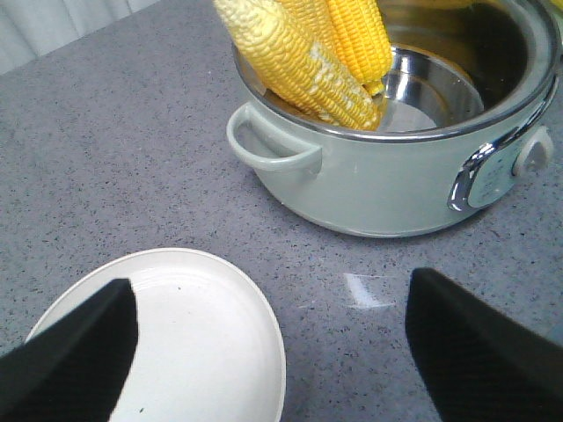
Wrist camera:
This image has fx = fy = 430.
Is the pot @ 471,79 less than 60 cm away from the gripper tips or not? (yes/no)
yes
